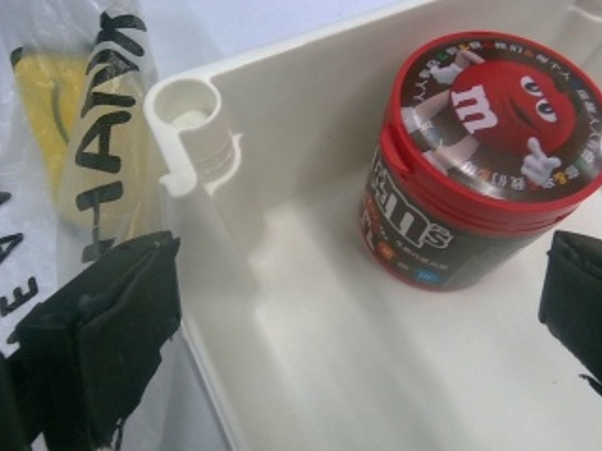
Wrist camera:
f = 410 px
How far are the white bin @ [303, 311] and the red candy tub @ [482, 160] from each other in millimetres? Answer: Somewhere around 89 millimeters.
Roughly how far is the spot at pixel [491, 337] from the spot at pixel [333, 55] in the actual scene in millimetres? Answer: I get 121 millimeters.
What's the camera depth reading for the white bin @ [303, 311] in millimetres? Answer: The camera is 160 millimeters from the white bin @ [303, 311].
Can you tell how far the red candy tub @ [482, 160] is from the camera in millimetres? Answer: Its depth is about 103 millimeters.
Can you tell me which is farther away, the spot at pixel [44, 186] or the spot at pixel [582, 100]? Answer: My answer is the spot at pixel [44, 186].
Relative to the camera, is the spot at pixel [87, 241] farther off than the spot at pixel [187, 211]? (Y/N) Answer: Y
